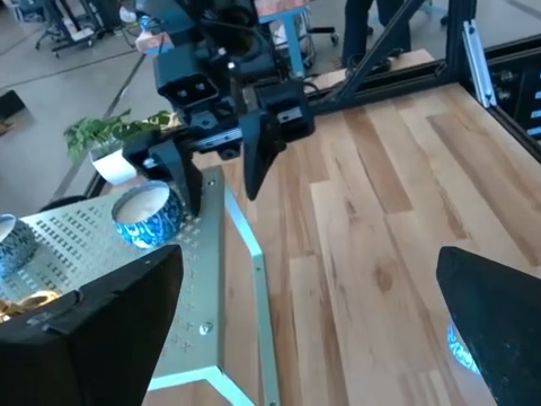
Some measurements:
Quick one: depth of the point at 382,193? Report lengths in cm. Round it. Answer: 53 cm
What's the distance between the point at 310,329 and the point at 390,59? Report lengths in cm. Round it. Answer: 66 cm
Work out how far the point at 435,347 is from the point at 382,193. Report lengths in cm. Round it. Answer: 24 cm
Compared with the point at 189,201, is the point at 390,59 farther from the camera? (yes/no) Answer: Yes
